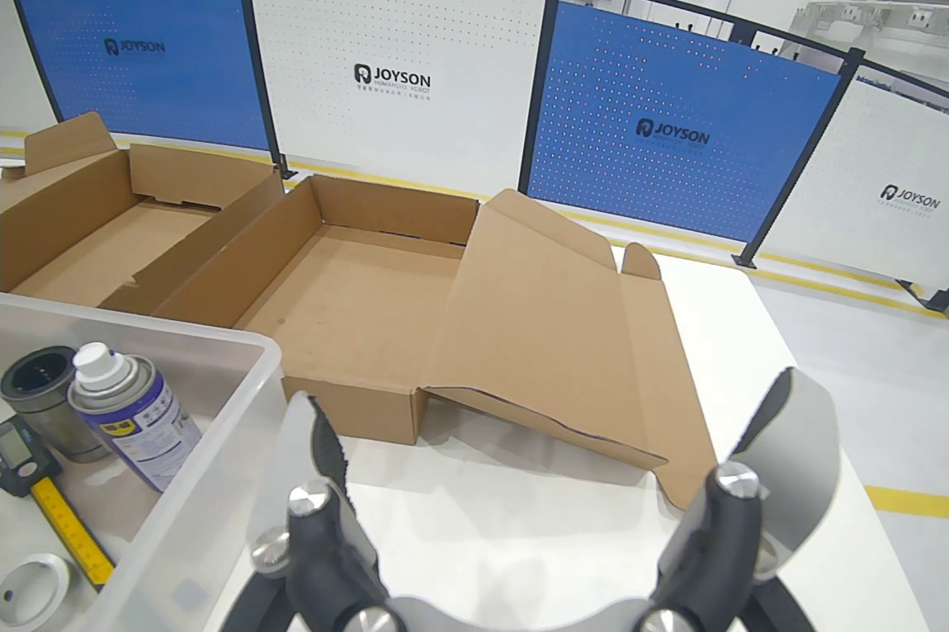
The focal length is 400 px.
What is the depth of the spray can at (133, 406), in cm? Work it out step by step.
Real span ≈ 4.5 cm
Edges: (103, 437), (163, 378)
Apparent span = √((163 − 103)² + (437 − 378)²) = 84 px
Distance from the camera = focal length × real span / apparent span = 400 × 4.5 / 84 = 21.4 cm
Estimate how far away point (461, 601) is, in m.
0.250
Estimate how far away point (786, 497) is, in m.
0.083
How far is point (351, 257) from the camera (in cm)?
47.2
